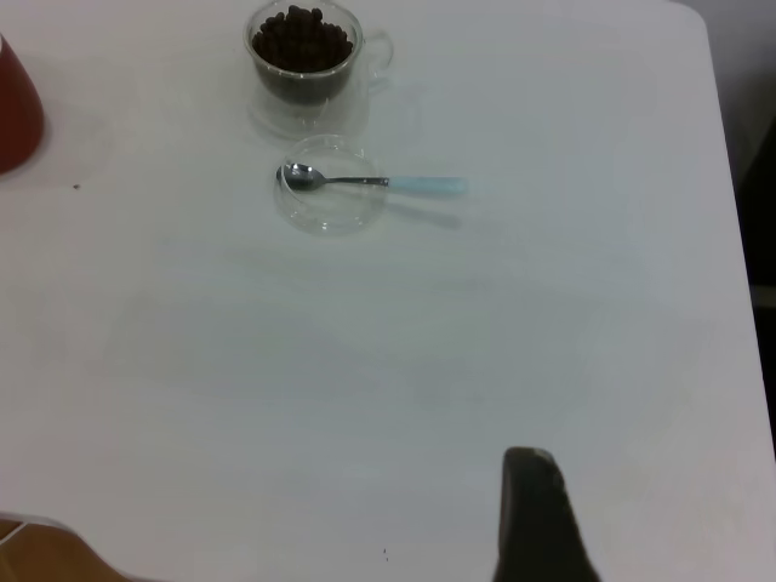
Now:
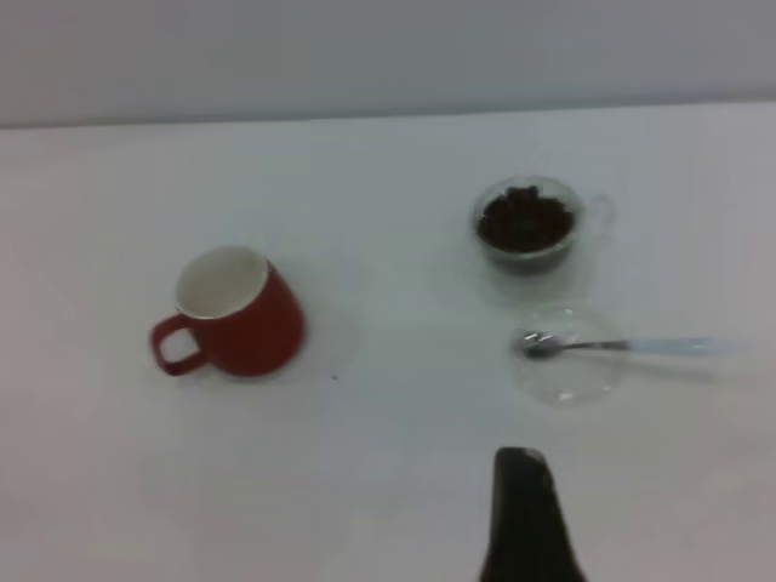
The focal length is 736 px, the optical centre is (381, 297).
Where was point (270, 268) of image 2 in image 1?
[7, 46]
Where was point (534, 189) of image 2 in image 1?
[317, 13]
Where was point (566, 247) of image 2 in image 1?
[343, 76]
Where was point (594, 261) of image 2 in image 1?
[368, 103]
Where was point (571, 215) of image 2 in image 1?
[351, 45]
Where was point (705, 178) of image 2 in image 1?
[479, 41]
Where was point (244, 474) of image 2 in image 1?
out of view
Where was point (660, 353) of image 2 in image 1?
[417, 195]
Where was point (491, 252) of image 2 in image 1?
[265, 68]
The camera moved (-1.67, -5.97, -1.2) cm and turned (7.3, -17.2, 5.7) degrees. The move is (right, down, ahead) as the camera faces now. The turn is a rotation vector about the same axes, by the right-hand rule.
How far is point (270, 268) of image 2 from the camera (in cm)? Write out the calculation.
Match in image 1: (7, 46)
Lens distortion: small
Without the rotation = (7, 46) rotated by (-7.3, 17.2, -5.7) degrees = (246, 189)
Shift in y = 189 - 268 = -79 px
Pixels from centre = 189 - 297 = -108 px
Depth = (focal length * move down - pixels from centre * move ahead) / shift = (736 * (-5.97) - (-108) * (-1.2)) / (-79) = (-4393.92 - 129.6) / (-79) = -4523.52 / (-79) = 57.3 cm
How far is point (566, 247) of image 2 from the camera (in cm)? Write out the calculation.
Match in image 1: (343, 76)
Lens distortion: small
Without the rotation = (343, 76) rotated by (-7.3, 17.2, -5.7) degrees = (548, 165)
Shift in y = 165 - 247 = -82 px
Pixels from centre = 165 - 297 = -132 px
Depth = (focal length * move down - pixels from centre * move ahead) / shift = (736 * (-5.97) - (-132) * (-1.2)) / (-82) = (-4393.92 - 158.4) / (-82) = -4552.32 / (-82) = 55.5 cm
